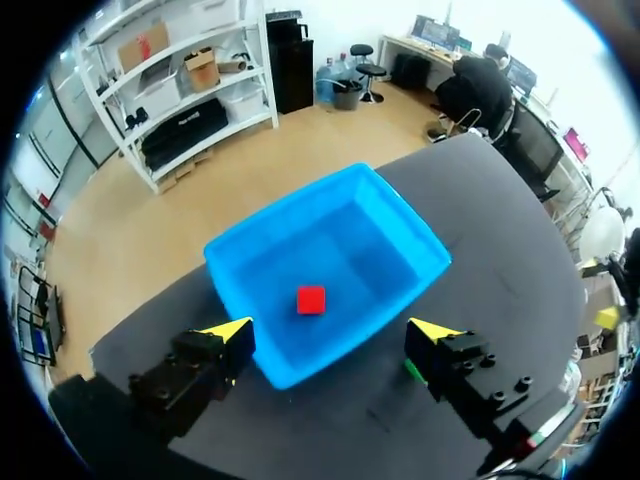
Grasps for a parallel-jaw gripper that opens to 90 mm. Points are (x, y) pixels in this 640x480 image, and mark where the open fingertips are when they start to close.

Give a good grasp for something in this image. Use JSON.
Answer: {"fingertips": [[291, 302], [333, 302]]}

